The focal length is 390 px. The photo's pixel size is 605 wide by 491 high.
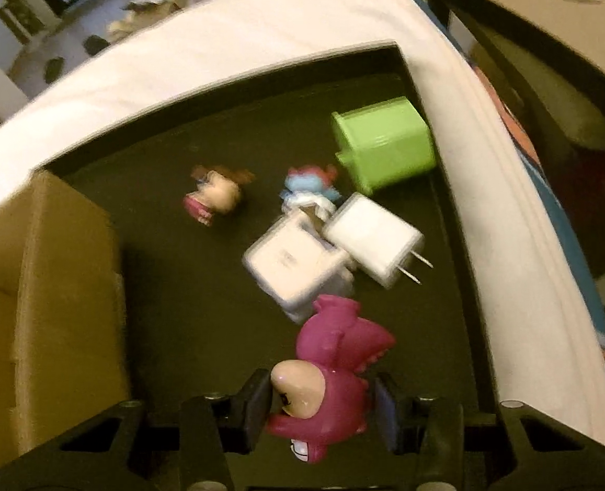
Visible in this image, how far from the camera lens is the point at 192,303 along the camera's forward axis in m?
0.256

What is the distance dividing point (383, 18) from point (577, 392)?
360mm

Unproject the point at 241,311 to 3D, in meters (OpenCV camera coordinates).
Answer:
(-0.039, 0.041, 0.243)

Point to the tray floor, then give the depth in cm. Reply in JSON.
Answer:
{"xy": [186, 296], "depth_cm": 26.0}

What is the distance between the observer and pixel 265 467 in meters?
0.193

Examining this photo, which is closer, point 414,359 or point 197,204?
point 414,359

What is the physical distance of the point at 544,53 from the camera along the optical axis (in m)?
0.284

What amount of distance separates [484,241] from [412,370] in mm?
85

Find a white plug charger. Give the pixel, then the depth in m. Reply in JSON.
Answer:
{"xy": [377, 242], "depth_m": 0.218}

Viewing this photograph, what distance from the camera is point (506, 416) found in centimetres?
7.3

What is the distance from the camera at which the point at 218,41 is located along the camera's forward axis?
0.411 m

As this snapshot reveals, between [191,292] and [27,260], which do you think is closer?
[27,260]

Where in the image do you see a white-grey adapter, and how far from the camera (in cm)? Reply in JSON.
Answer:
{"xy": [294, 265], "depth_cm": 19.8}

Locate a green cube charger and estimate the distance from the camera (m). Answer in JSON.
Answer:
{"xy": [385, 142], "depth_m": 0.217}

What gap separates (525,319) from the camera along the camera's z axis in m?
0.184

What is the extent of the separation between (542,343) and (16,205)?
35.0 centimetres

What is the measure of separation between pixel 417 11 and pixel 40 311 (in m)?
0.402

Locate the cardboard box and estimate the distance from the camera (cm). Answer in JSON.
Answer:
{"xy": [24, 307], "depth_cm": 17.2}

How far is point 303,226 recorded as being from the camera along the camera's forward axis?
213mm

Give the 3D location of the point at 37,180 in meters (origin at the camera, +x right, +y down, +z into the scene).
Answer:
(-0.179, -0.048, 0.219)

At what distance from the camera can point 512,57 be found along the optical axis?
0.312 metres

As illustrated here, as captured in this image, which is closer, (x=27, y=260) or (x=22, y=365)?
(x=22, y=365)

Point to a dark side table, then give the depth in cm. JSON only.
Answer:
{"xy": [573, 30], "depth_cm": 31.0}
